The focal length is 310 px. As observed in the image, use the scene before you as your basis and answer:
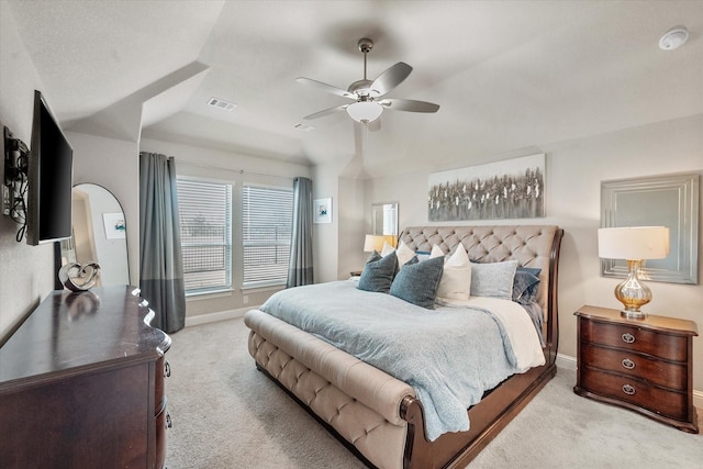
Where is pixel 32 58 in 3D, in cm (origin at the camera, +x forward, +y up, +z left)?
(172, 98, 177)

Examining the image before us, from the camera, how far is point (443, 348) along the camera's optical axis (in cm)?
185

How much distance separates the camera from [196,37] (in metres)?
2.33

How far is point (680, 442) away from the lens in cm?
208

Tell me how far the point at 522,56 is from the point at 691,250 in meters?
2.11

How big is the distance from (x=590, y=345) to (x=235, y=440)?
291 centimetres

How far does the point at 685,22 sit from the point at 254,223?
505 centimetres

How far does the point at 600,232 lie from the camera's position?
258 cm

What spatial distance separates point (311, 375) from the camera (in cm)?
226

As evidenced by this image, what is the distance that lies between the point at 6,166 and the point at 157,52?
1388mm

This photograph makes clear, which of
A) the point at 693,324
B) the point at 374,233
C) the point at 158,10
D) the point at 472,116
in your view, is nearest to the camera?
the point at 158,10

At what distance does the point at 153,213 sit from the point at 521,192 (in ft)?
14.9

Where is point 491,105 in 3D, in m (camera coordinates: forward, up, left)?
(3.24, 1.34, -1.46)

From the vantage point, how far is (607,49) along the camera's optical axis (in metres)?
2.33

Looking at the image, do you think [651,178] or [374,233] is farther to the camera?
[374,233]

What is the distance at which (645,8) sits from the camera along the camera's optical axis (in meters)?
1.97

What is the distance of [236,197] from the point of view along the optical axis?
491 cm

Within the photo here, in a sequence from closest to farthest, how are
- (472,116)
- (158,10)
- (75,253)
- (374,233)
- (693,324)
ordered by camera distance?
(158,10) < (693,324) < (75,253) < (472,116) < (374,233)

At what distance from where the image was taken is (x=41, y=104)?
1.42 meters

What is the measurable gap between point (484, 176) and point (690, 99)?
178cm

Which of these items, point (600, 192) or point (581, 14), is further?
point (600, 192)

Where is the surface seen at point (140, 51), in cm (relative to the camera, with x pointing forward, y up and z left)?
(216, 127, 147)

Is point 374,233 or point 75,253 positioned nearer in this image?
point 75,253
